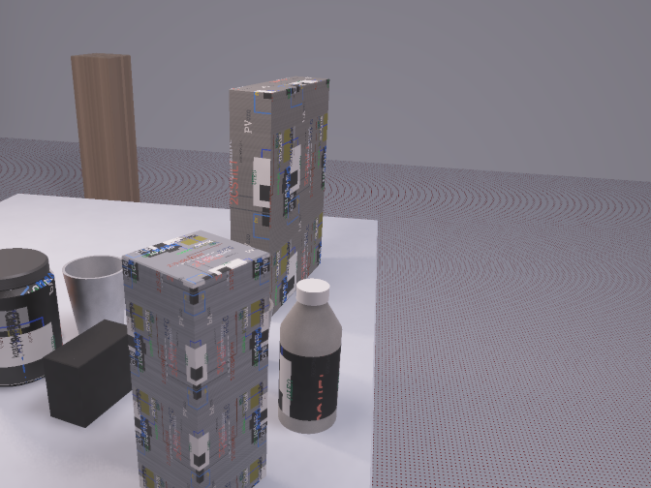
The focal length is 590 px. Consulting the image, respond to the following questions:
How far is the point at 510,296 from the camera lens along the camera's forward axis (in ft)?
8.785

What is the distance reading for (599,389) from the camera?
201.5 cm

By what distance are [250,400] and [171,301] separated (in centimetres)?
11.4

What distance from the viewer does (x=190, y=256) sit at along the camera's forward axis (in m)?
0.418

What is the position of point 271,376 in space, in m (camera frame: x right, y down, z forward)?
(-0.059, 0.144, 0.646)

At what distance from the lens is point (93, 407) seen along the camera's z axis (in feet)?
1.824

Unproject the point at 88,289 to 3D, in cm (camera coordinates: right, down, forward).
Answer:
(-26.1, 5.0, 65.2)

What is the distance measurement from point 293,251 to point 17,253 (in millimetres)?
336

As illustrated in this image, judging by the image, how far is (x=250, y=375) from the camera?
44.9 centimetres

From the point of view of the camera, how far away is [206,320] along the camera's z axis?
1.293ft

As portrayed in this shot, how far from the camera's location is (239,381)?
1.444 feet

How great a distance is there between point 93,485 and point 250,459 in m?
0.132

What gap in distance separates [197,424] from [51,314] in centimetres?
28.1

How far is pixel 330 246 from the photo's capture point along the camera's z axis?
1.022m

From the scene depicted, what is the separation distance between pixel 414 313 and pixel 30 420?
2.032m

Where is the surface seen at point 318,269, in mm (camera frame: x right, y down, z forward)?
(-12, 40, 925)

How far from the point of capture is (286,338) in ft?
1.751
